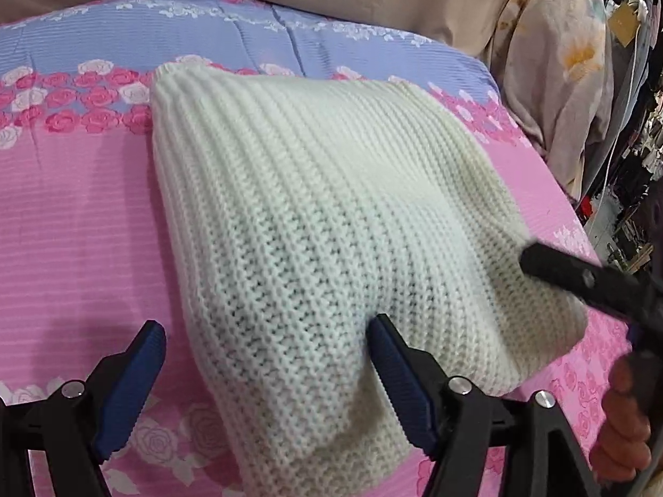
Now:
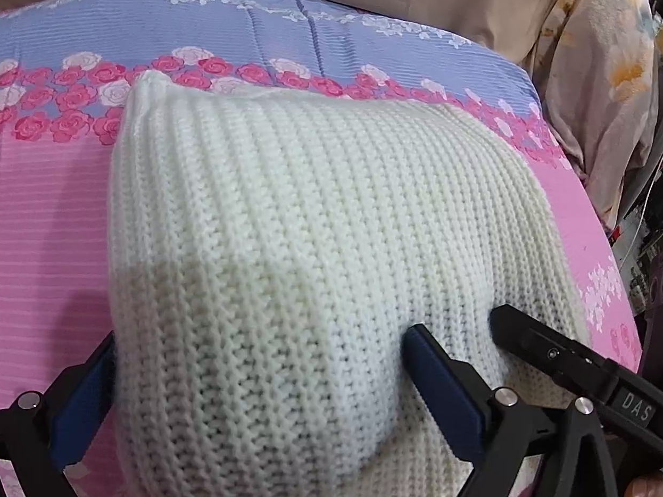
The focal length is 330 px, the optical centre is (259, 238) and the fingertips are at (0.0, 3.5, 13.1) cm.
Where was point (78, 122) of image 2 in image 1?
[107, 117]
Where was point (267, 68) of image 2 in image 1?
[259, 71]
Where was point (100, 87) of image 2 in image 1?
[119, 89]
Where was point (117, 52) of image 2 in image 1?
[127, 60]
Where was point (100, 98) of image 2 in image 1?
[122, 98]
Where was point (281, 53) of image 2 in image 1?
[268, 59]
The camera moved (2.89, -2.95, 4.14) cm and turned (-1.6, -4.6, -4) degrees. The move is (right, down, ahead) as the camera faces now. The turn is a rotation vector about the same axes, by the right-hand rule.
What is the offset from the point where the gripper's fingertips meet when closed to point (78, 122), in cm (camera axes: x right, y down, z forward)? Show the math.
Same point in image 1: (107, 117)
Lens distortion: too large to triangulate
Depth ~ 18.9 cm
Right of the camera ~ -12.3 cm
Down from the camera ~ -7.8 cm
From the fingertips = (right, down, depth) - fingertips = (-12.3, -7.8, 18.9) - (0.0, 3.5, 13.1) = (-12.3, -11.3, 5.8) cm
Would the fingertips close on that exact spot? no
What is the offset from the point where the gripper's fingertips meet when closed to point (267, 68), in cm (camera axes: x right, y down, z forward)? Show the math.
Same point in image 1: (259, 71)
Lens distortion: large, but it mostly cancels out here
With the camera's turn undone = (259, 71) rotated by (1.6, 4.6, 4) degrees = (298, 60)
Disparity in x = 298 - 267 = 31 px
Pixels from centre = 298 - 259 = 39 px
Depth = (focal length * move right - pixels from centre * move ahead) / disparity = (330 * 2.89 - 39 * 4.14) / 31 = (953.7 - 161.46) / 31 = 792.24 / 31 = 25.6 cm
Right of the camera ~ 0.7 cm
Down from the camera ~ -14.6 cm
From the fingertips = (right, down, depth) - fingertips = (0.7, -14.6, 25.6) - (0.0, 3.5, 13.1) = (0.7, -18.1, 12.5) cm
Would the fingertips close on that exact spot? no
